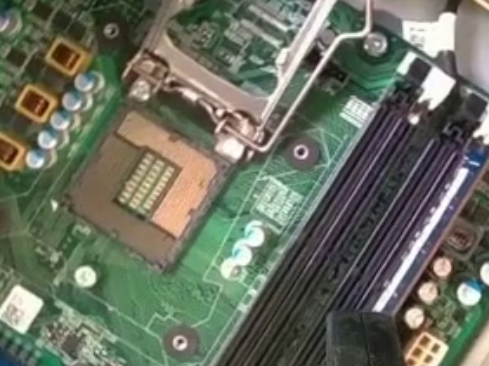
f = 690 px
the open processor socket observed depth	22.9cm
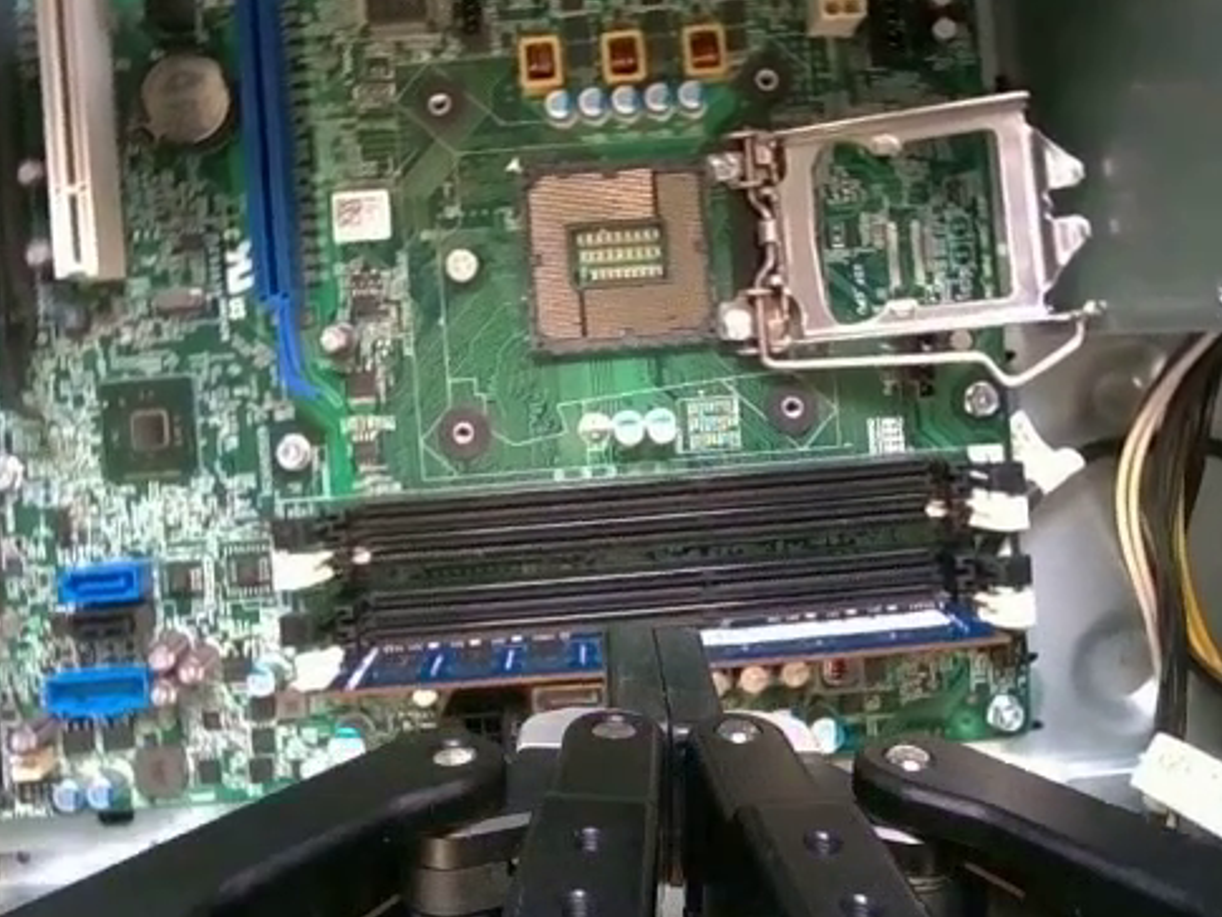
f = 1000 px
the ram observed depth	21.0cm
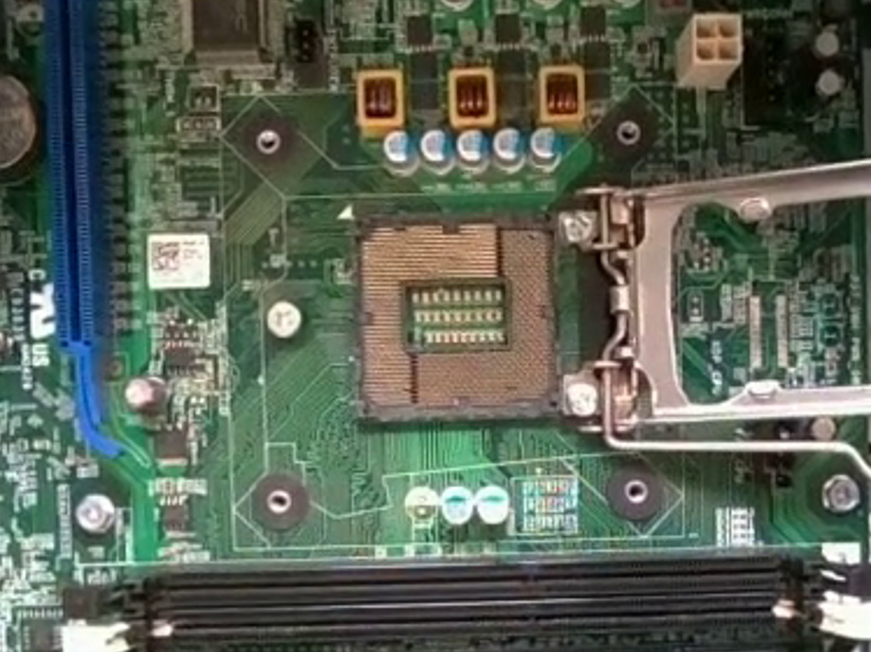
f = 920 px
the green motherboard observed depth	19.5cm
